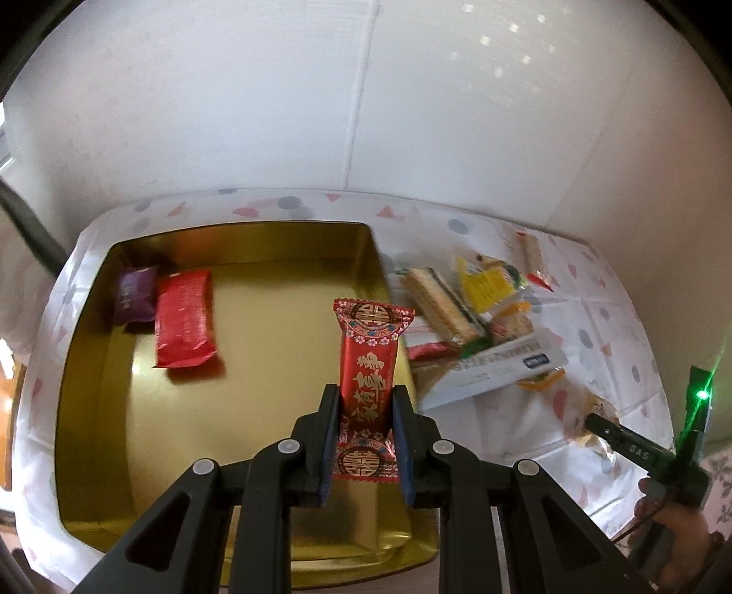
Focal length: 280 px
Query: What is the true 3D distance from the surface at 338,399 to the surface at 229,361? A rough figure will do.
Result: Approximately 15 centimetres
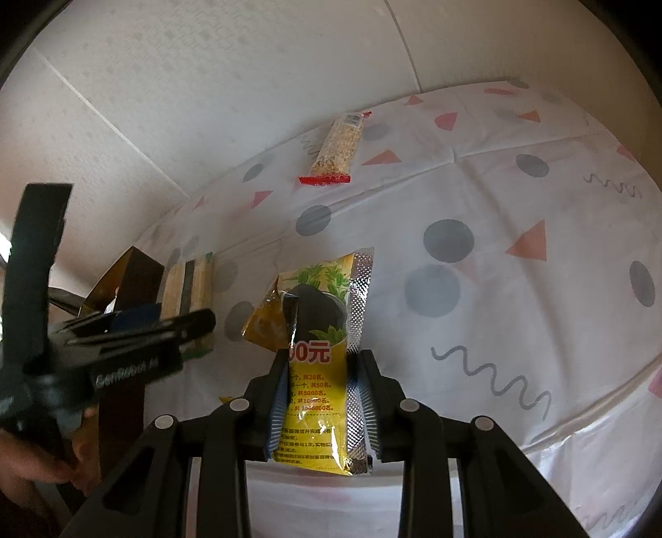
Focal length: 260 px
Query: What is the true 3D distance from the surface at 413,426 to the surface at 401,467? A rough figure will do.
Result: Approximately 5 centimetres
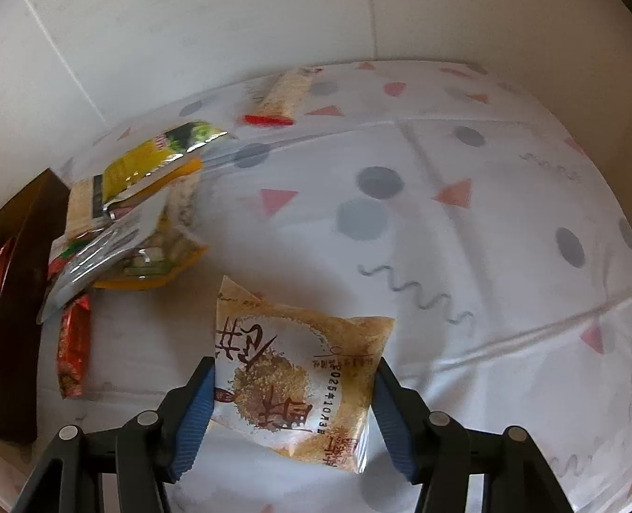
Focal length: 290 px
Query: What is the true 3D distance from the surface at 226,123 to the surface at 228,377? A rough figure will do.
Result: Approximately 24 centimetres
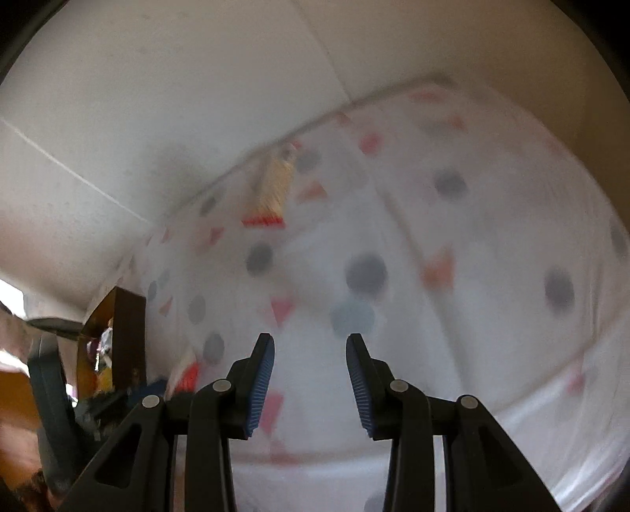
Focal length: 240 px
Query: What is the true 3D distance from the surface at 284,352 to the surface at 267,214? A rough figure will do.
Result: Approximately 12 centimetres
